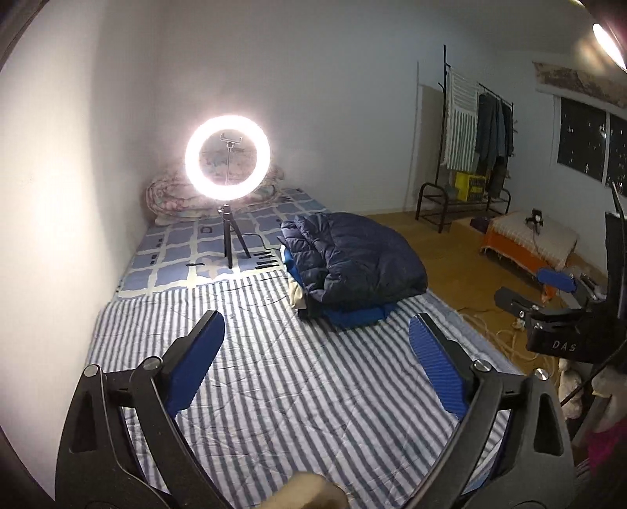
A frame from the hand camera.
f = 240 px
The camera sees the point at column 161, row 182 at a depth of one hundred two centimetres.
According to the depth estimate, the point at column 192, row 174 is sixty-three centimetres from the camera.
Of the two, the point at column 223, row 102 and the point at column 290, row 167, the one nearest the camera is the point at column 223, row 102.
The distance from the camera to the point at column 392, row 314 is sixty centimetres.
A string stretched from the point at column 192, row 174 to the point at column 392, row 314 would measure sixty-nine centimetres.
